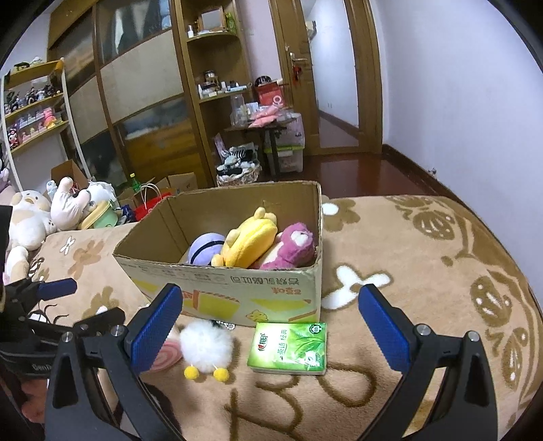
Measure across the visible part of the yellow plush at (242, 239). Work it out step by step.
Real span ≈ 4.5 cm
Endpoints: (233, 229), (258, 257)
Span in pixels = sqrt((258 - 233)^2 + (257 - 229)^2) = 38 px
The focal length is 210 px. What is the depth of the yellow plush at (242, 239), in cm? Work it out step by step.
Depth = focal length * real span / span in pixels = 210 * 4.5 / 38 = 24.9 cm
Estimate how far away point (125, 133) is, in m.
1.196
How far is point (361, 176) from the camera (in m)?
1.499
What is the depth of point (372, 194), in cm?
128.0
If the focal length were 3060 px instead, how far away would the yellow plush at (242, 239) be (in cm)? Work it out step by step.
Depth = focal length * real span / span in pixels = 3060 * 4.5 / 38 = 362.4 cm
